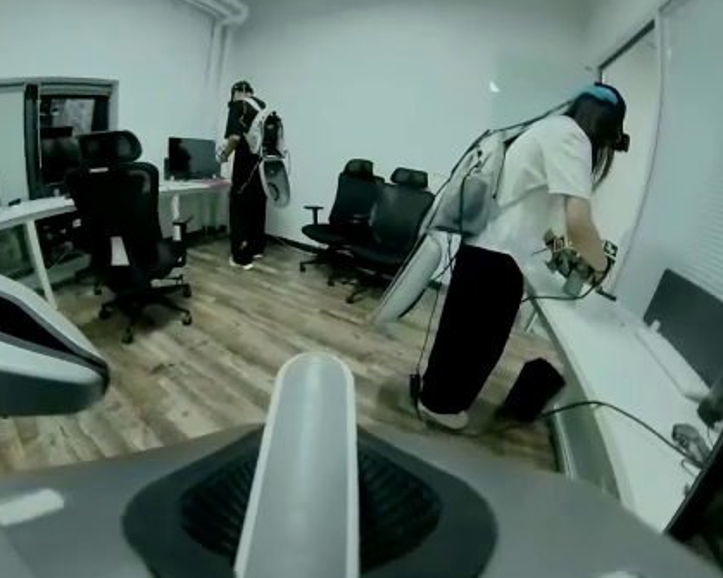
**Give the depth of the spot at pixel (394, 378) relative to the camera.
a. 2.98 metres
b. 1.47 metres**
b. 1.47 metres

**At what distance from the camera does the spot at pixel (290, 76) appear?
a. 3.96 metres
b. 1.43 metres
c. 2.38 metres
d. 0.86 metres**
c. 2.38 metres

**How much distance separates the camera from the spot at pixel (121, 261)?
a. 0.59 metres
b. 0.33 metres
c. 1.80 metres
d. 1.03 metres**
d. 1.03 metres

**From the camera, how far is the spot at pixel (337, 83)?
a. 2.31 metres
b. 1.10 metres**
a. 2.31 metres

**What distance is the spot at pixel (351, 159) from the camera at?
a. 2.57 metres
b. 6.90 metres
c. 4.21 metres
d. 1.57 metres**
a. 2.57 metres

**Tell me if the spot at pixel (378, 88) is farther away than the spot at pixel (318, 157).
a. No
b. Yes**
a. No

**What distance separates the spot at pixel (318, 157) from the spot at pixel (378, 88)?
a. 0.94 metres
b. 0.54 metres**
a. 0.94 metres

